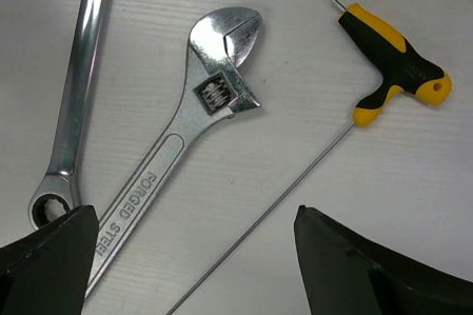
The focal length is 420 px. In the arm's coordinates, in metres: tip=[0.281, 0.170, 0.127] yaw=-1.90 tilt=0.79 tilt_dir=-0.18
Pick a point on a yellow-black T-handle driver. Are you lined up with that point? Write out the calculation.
Yellow-black T-handle driver: at (406, 72)
Spot straight below the gripper: (224, 173)
Offset right in the picture ≈ 0.107 m
Offset up in the picture ≈ 0.062 m
Picture right, in the arm's axes = (cos(yaw), sin(yaw)) = (cos(-1.90), sin(-1.90)) = (-0.323, -0.946)
Picture up, in the arm's axes = (-sin(yaw), cos(yaw)) = (0.946, -0.323)
Move = offset right * picture right + offset up * picture up = 0.107 * (-0.323, -0.946) + 0.062 * (0.946, -0.323) = (0.024, -0.121) m
Target = tip + move = (0.281, 0.170) + (0.024, -0.121) = (0.305, 0.049) m
Distance to move = sqrt(0.024^2 + (-0.121)^2) = 0.123 m
Lined up (within 0.02 m)? 0.123 >= 0.02, so no
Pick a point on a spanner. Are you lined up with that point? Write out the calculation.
Spanner: at (57, 185)
Spot straight below the gripper: (224, 173)
Offset right in the picture ≈ -0.113 m
Offset up in the picture ≈ -0.009 m
Picture right, in the arm's axes = (cos(yaw), sin(yaw)) = (cos(-1.90), sin(-1.90)) = (-0.323, -0.946)
Picture up, in the arm's axes = (-sin(yaw), cos(yaw)) = (0.946, -0.323)
Move = offset right * picture right + offset up * picture up = -0.113 * (-0.323, -0.946) + (-0.009) * (0.946, -0.323) = (0.028, 0.110) m
Target = tip + move = (0.281, 0.170) + (0.028, 0.110) = (0.309, 0.280) m
Distance to move = sqrt(0.028^2 + 0.110^2) = 0.114 m
Lined up (within 0.02 m)? 0.114 >= 0.02, so no
